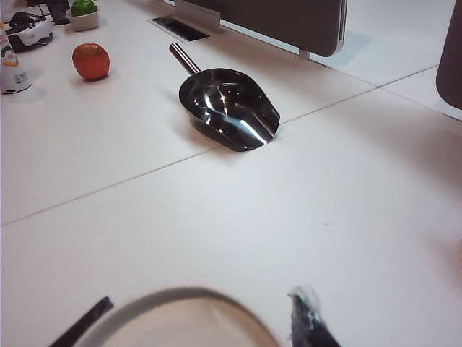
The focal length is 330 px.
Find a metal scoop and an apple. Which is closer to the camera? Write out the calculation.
Metal scoop: at (231, 108), depth: about 49.9 cm
Apple: at (91, 61), depth: about 65.2 cm
Compare the depths: 49.9 < 65.2
Closer to the camera: metal scoop
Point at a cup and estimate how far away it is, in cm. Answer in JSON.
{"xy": [181, 321], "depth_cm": 26.3}
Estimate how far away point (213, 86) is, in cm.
51.8
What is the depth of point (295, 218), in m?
0.34
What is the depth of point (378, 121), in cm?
48.5
